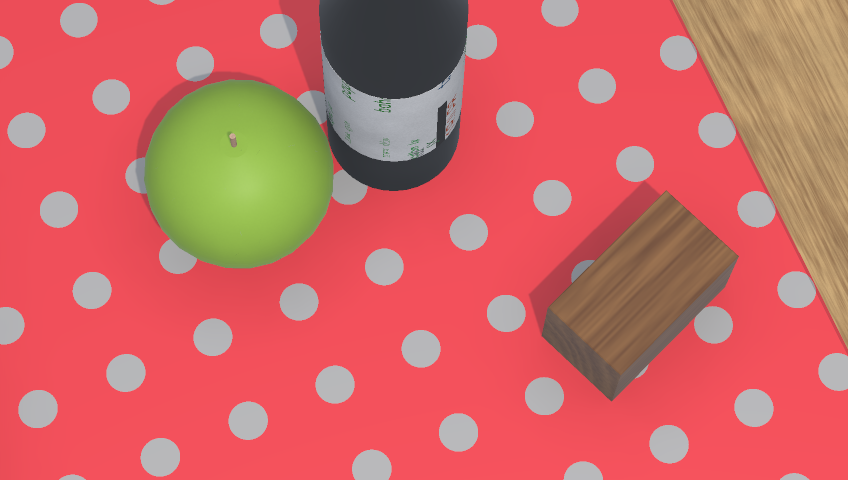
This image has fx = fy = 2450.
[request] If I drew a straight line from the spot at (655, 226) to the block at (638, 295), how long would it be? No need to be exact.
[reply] approx 0.03 metres
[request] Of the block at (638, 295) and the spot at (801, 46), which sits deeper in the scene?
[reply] I think the spot at (801, 46).
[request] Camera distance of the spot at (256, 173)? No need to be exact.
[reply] That's 1.03 metres.
